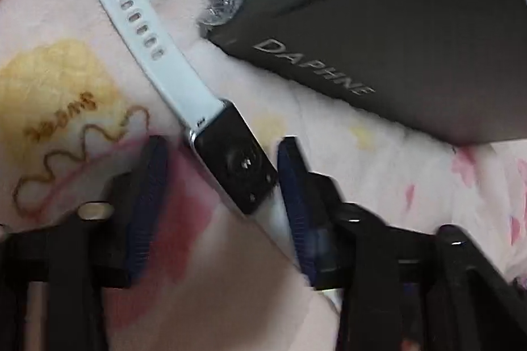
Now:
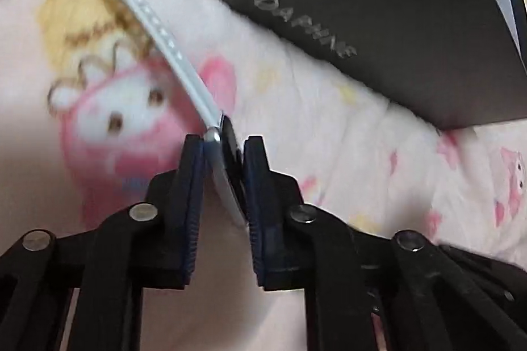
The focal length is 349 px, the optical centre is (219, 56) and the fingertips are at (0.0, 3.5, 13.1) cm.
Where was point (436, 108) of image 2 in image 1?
[454, 129]
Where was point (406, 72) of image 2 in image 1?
[425, 100]
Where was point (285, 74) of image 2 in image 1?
[294, 124]
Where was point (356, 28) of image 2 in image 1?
[374, 63]
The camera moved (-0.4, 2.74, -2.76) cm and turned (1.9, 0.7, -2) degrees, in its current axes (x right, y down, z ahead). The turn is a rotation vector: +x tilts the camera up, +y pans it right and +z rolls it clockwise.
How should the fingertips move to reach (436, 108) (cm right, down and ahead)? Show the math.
Match in image 1: (454, 129)
Lens distortion: too large to triangulate
Depth ≈ 24.0 cm
Right of the camera ≈ 17.5 cm
Down from the camera ≈ 4.1 cm
Offset = (right, down, depth) - fingertips = (17.5, 4.1, 24.0) - (0.0, 3.5, 13.1) = (17.5, 0.6, 10.9) cm
Between the fingers? no
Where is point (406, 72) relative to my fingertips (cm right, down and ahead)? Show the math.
Match in image 1: (425, 100)
Lens distortion: too large to triangulate
Depth ≈ 19.5 cm
Right of the camera ≈ 11.7 cm
Down from the camera ≈ 1.0 cm
Offset = (right, down, depth) - fingertips = (11.7, 1.0, 19.5) - (0.0, 3.5, 13.1) = (11.7, -2.5, 6.4) cm
Between the fingers? no
